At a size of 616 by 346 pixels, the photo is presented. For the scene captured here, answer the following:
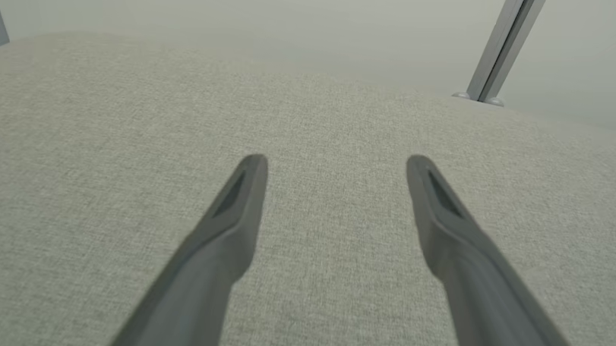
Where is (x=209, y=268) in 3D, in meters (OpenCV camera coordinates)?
(-0.019, 0.018, 0.075)

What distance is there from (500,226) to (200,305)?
0.759ft

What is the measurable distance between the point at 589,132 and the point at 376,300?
1.203ft

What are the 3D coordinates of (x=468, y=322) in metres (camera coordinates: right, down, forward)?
(0.028, 0.027, 0.065)

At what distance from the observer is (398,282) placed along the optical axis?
0.687 ft

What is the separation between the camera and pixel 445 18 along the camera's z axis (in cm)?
61.9

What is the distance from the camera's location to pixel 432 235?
0.079m

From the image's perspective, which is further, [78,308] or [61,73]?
[61,73]

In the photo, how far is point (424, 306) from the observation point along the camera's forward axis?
20.0cm

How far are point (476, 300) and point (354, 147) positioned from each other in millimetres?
239

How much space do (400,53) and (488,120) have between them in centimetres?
34.9

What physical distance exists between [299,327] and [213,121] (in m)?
0.182

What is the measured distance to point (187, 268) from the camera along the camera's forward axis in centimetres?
7.4

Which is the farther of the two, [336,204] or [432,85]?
[432,85]

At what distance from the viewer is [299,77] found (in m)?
0.411

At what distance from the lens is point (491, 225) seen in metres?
0.245

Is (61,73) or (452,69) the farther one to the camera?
(452,69)

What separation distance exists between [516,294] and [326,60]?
69.2cm

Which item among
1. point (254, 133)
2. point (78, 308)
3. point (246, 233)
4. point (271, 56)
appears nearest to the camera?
point (246, 233)

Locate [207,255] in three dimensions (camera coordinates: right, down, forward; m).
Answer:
(-0.020, 0.016, 0.077)

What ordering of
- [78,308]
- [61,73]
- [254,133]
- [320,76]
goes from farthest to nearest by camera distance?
1. [320,76]
2. [61,73]
3. [254,133]
4. [78,308]

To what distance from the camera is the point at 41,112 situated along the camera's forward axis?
11.76 inches

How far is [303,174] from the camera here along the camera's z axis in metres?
0.266
